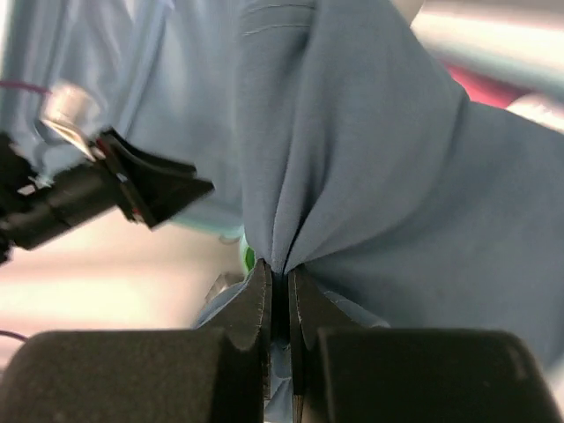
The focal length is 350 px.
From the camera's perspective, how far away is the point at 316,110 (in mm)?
134

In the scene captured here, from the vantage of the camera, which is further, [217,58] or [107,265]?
[107,265]

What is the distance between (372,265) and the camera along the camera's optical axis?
0.510ft

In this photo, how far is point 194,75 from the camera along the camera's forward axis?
0.506 meters

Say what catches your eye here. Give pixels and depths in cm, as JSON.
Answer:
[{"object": "hanging slate-blue cloth garment", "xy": [379, 176], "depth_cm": 14.7}]

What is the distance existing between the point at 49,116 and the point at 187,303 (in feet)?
2.153

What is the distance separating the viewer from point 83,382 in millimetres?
31

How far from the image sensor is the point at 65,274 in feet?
2.312

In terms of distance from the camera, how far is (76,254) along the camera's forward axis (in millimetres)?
694

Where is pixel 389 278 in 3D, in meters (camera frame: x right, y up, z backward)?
(0.047, -0.029, -0.160)

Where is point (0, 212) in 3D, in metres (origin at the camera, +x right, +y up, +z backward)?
(-0.281, 0.003, -0.334)

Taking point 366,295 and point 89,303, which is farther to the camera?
point 89,303

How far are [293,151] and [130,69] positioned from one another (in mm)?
455

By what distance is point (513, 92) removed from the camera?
1.142 feet

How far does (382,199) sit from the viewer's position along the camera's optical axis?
151 millimetres

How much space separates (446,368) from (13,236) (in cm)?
42.4

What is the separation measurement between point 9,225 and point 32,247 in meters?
0.032

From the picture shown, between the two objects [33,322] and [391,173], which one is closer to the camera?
[391,173]
